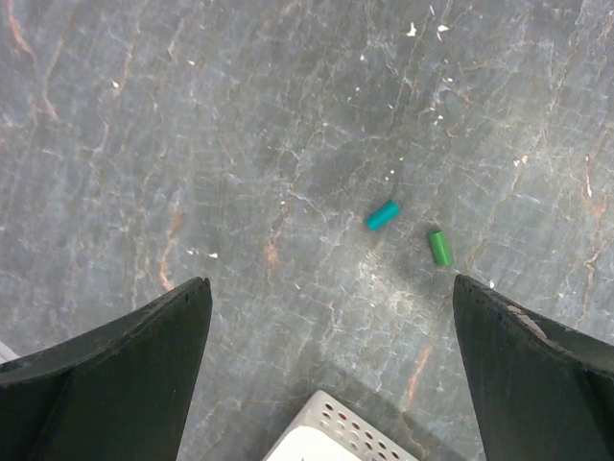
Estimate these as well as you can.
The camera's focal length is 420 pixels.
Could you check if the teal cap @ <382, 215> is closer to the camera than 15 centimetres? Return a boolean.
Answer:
False
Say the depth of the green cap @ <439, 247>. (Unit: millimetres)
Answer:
348 millimetres.
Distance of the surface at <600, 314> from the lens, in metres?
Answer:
0.337 metres.
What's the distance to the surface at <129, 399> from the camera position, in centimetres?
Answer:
9.2 centimetres.
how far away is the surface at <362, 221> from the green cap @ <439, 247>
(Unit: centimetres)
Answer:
7.1 centimetres.
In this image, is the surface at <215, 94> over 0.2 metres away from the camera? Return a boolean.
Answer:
True
